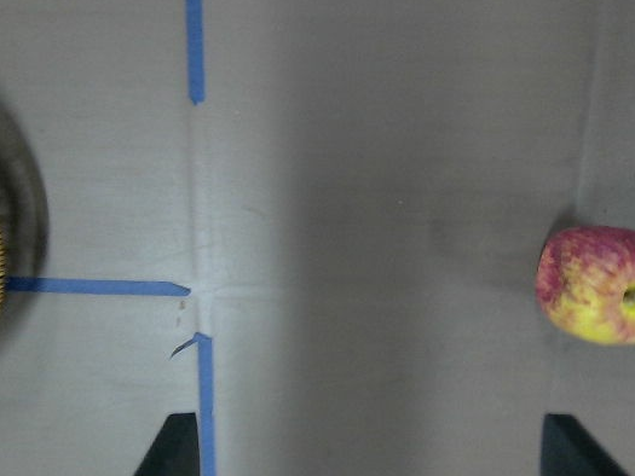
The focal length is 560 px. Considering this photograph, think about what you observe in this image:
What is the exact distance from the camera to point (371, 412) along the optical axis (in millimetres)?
406

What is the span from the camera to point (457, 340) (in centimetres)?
39.3

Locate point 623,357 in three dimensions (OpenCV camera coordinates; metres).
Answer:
(0.216, 0.084, 0.394)

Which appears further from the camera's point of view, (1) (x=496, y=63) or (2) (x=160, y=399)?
(2) (x=160, y=399)

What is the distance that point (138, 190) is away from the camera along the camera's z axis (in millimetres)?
373

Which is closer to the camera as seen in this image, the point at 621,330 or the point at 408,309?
the point at 621,330

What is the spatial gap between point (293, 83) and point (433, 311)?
180 mm

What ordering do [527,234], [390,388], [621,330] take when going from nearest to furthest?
1. [621,330]
2. [527,234]
3. [390,388]

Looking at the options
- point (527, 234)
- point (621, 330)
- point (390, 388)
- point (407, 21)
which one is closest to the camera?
point (621, 330)

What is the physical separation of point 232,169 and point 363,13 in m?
0.128

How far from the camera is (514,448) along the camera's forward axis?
1.344 ft

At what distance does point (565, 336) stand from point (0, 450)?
16.69 inches

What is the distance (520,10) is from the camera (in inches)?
13.70

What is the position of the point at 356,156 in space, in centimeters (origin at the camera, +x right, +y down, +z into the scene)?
(2.5, -5.4, 36.7)

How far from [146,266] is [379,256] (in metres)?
0.160

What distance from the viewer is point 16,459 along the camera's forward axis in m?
0.420

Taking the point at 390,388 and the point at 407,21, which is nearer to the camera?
the point at 407,21

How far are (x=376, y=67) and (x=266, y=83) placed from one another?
7.1 centimetres

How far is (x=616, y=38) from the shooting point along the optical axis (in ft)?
1.153

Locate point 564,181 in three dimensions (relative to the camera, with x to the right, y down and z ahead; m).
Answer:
(0.162, -0.037, 0.370)

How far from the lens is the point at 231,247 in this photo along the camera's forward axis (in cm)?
38.2

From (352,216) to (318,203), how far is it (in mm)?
24

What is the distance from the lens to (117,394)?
0.406 meters
